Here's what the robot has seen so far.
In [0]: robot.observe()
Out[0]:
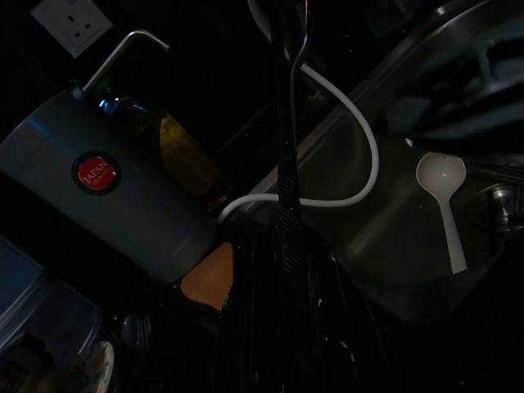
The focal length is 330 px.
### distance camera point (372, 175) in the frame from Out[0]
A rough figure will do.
54 centimetres

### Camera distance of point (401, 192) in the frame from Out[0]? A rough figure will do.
58 centimetres

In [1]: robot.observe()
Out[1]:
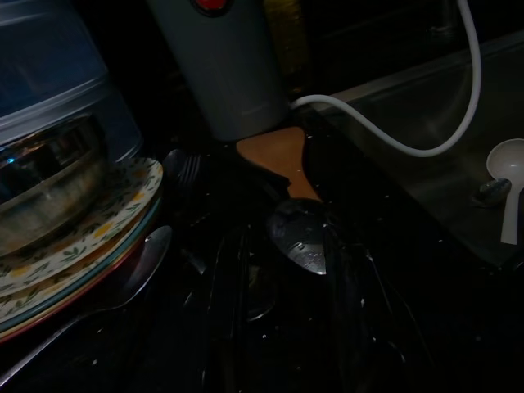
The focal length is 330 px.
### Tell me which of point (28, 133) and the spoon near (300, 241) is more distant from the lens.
point (28, 133)

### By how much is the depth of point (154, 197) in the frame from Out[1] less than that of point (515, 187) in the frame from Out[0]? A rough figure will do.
17 centimetres

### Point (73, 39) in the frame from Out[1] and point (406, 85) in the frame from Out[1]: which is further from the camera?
point (406, 85) in the frame from Out[1]

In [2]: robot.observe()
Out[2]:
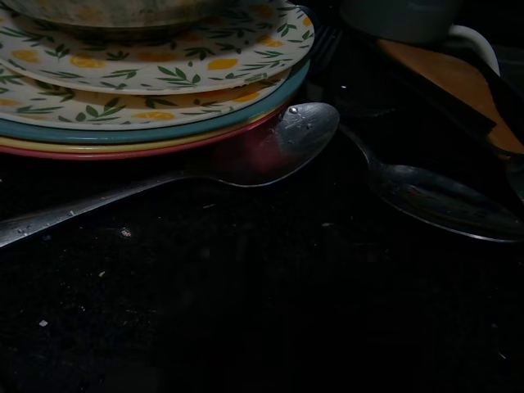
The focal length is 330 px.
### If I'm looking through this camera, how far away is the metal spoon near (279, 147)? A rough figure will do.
16 centimetres

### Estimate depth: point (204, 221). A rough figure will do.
14 centimetres

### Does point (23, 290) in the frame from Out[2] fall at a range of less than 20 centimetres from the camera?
yes

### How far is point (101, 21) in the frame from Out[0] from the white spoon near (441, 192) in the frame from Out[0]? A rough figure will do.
62 centimetres

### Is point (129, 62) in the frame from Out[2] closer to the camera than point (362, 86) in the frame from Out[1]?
yes

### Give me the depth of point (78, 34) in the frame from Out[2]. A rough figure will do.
17 centimetres

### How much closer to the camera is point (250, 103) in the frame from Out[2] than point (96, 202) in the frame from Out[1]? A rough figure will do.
16 centimetres

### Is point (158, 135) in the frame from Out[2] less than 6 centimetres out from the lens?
no

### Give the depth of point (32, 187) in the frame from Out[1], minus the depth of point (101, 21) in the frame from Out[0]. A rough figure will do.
-26 centimetres

